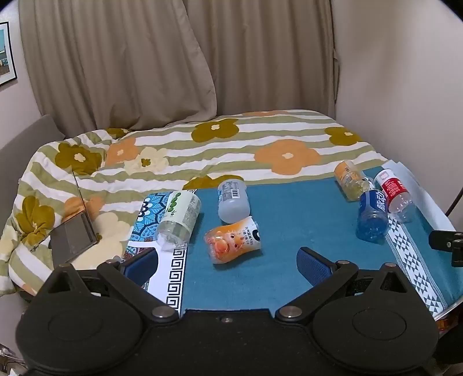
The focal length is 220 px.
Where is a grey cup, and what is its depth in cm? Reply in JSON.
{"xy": [233, 200], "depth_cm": 39.3}
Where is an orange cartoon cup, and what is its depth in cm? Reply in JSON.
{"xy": [233, 240], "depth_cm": 33.2}
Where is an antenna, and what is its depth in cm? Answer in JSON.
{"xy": [78, 188], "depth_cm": 81.8}
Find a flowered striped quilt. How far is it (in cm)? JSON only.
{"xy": [231, 144], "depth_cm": 104.0}
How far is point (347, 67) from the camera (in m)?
1.04
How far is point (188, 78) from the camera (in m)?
1.20
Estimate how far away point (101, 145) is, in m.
1.25
